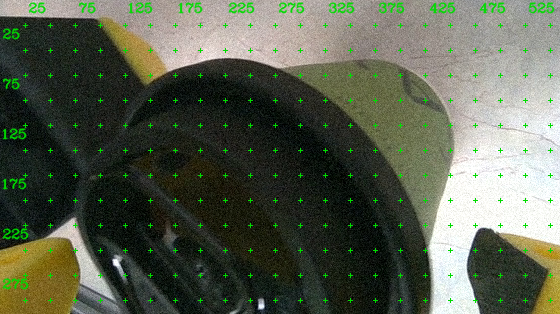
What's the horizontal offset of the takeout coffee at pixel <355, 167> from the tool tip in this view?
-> 14 millimetres to the right
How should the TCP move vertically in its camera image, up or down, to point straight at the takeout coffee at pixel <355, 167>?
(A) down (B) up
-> B
